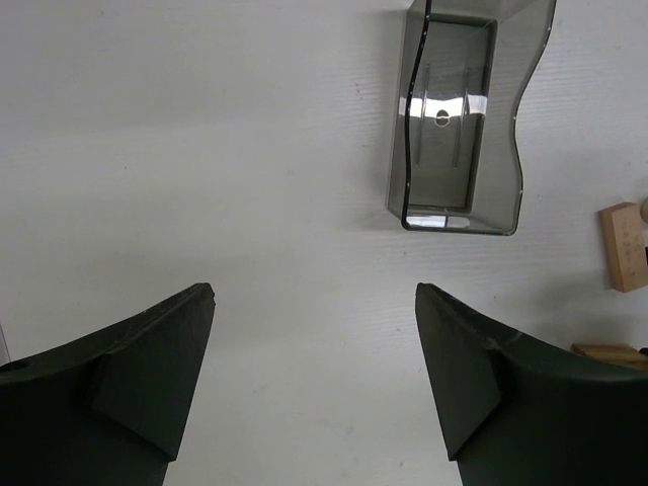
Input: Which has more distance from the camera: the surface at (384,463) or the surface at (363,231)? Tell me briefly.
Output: the surface at (384,463)
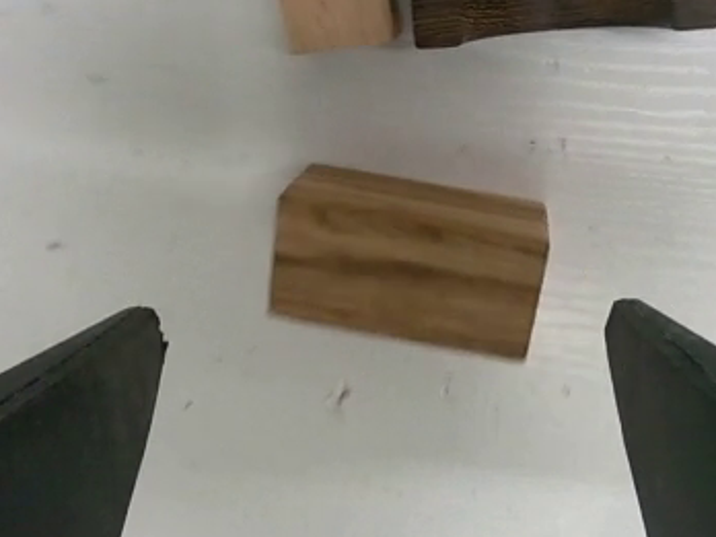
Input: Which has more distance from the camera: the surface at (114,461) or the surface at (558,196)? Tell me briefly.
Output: the surface at (558,196)
